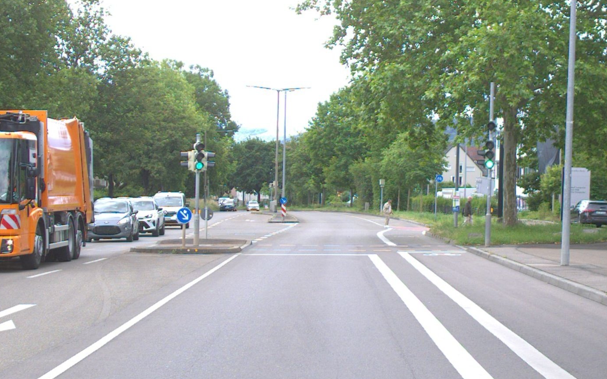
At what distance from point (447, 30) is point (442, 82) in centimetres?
460

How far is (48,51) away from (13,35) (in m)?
2.83

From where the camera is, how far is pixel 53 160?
104ft

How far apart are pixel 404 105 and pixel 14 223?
21403mm

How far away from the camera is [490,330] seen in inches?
658

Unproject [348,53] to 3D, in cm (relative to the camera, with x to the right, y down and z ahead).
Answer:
(157, -465, 5179)

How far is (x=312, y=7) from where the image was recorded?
5127 centimetres

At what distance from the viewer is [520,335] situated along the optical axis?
16.0 metres

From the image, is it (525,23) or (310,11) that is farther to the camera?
(310,11)

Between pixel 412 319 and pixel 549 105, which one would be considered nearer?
pixel 412 319

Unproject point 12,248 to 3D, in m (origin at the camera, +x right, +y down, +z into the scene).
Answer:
(-5.73, 1.15, 29.44)

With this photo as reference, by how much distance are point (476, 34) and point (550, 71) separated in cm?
321

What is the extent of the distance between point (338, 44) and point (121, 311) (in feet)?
113

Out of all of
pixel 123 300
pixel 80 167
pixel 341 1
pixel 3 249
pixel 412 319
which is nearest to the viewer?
pixel 412 319

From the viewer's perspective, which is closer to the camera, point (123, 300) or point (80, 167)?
point (123, 300)

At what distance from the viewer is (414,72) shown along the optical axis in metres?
47.9

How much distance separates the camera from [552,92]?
54668 millimetres

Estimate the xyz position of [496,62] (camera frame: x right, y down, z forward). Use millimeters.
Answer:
(5834, -3796, 45353)

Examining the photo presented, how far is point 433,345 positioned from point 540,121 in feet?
135

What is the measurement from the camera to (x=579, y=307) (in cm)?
2005

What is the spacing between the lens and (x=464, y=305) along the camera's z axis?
66.7 ft

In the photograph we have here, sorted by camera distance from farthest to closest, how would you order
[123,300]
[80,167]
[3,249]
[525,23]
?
[525,23] → [80,167] → [3,249] → [123,300]

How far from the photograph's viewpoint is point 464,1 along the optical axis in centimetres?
4985
